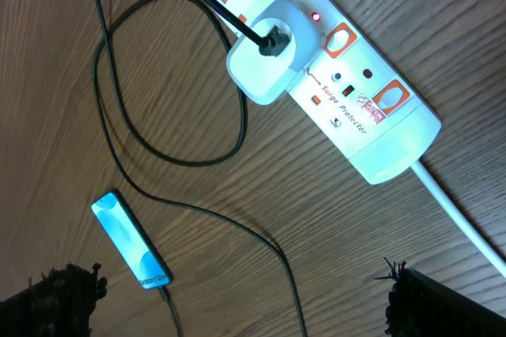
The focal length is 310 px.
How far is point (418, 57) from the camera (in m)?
0.218
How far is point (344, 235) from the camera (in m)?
0.298
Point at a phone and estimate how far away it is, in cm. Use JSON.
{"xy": [114, 215], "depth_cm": 44.9}
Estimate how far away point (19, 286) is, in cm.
77.7
